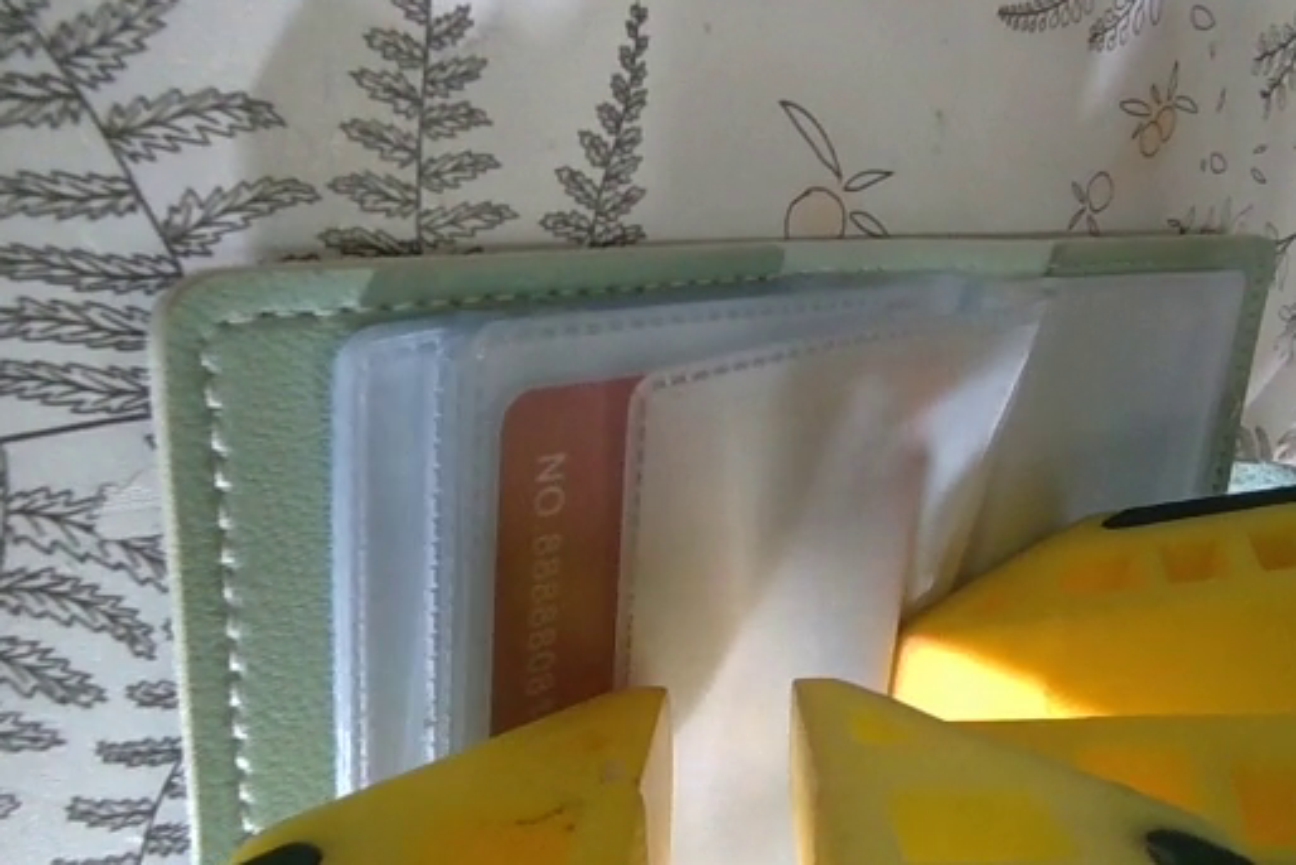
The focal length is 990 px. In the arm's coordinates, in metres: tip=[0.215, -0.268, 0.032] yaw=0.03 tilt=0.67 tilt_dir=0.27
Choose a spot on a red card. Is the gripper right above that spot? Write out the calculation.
Red card: at (561, 573)
Where the gripper would land: (689, 696)
Error right in the image ~ -0.013 m
Error up in the image ~ 0.019 m
Image right, in the arm's axes = (cos(yaw), sin(yaw)) = (cos(0.03), sin(0.03)) = (1.000, 0.030)
Image up, in the arm's axes = (-sin(yaw), cos(yaw)) = (-0.030, 1.000)
Move = error right * image right + error up * image up = -0.013 * (1.000, 0.030) + 0.019 * (-0.030, 1.000) = (-0.014, 0.019) m
New position = tip + move = (0.215, -0.268) + (-0.014, 0.019) = (0.201, -0.249) m
Length of the move = sqrt((-0.014)**2 + 0.019**2) = 0.024 m
Lined up (within 0.02 m)? 0.024 >= 0.02, so no
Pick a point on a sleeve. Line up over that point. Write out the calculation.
Sleeve: at (782, 525)
Where the gripper would land: (689, 696)
Error right in the image ~ 0.012 m
Error up in the image ~ 0.016 m
Image right, in the arm's axes = (cos(yaw), sin(yaw)) = (cos(0.03), sin(0.03)) = (1.000, 0.030)
Image up, in the arm's axes = (-sin(yaw), cos(yaw)) = (-0.030, 1.000)
Move = error right * image right + error up * image up = 0.012 * (1.000, 0.030) + 0.016 * (-0.030, 1.000) = (0.012, 0.016) m
New position = tip + move = (0.215, -0.268) + (0.012, 0.016) = (0.227, -0.252) m
Length of the move = sqrt(0.012**2 + 0.016**2) = 0.02000 m
Lined up to begin with (within 0.02 m)? 0.02000 >= 0.02, so no
